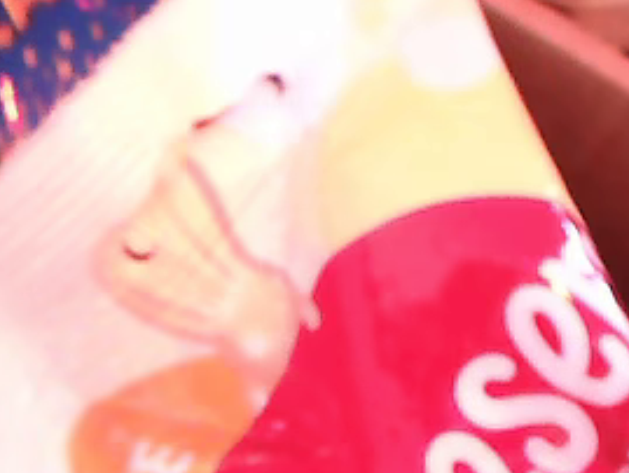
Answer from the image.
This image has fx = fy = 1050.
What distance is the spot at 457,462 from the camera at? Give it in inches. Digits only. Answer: 4.6
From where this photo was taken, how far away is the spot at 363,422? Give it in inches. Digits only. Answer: 4.7
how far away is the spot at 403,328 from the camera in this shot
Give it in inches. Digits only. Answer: 4.8
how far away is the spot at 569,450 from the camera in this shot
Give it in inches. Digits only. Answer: 4.7
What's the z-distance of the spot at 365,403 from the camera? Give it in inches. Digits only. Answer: 4.7
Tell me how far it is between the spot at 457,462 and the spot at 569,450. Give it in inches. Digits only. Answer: 0.5
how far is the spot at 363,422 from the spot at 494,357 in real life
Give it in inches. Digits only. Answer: 0.7
